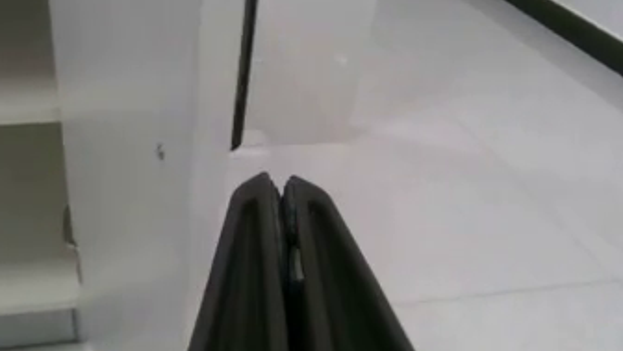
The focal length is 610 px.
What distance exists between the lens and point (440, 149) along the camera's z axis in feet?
4.65

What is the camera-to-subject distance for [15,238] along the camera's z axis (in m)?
0.80

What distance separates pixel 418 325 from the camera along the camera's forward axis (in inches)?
39.04

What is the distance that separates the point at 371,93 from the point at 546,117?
17.20 inches

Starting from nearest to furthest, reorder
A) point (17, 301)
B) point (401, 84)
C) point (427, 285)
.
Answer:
point (17, 301)
point (427, 285)
point (401, 84)

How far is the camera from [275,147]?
1.34 m

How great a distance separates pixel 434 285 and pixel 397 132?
1.502ft

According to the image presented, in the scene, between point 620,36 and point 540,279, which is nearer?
point 540,279

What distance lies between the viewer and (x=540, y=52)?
6.236 ft

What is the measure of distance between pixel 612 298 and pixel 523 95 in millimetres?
700

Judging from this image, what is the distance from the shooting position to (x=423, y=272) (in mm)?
1107

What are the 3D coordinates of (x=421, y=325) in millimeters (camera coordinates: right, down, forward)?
(174, 245, 997)

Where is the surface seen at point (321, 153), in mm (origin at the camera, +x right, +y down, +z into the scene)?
(16, -47, 1341)

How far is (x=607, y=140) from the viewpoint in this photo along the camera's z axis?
61.10 inches

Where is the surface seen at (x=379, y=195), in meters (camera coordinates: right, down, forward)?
(0.131, 0.043, 1.256)

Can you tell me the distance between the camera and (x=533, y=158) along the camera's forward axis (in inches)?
56.58

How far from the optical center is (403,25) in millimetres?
1955

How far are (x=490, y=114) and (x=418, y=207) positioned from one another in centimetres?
44.9

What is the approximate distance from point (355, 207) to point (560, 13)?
1.31 meters

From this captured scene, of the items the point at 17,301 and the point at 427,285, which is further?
the point at 427,285

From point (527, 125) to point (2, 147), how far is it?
119.5 cm

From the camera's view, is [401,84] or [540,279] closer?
[540,279]

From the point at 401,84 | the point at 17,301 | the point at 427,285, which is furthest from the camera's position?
the point at 401,84
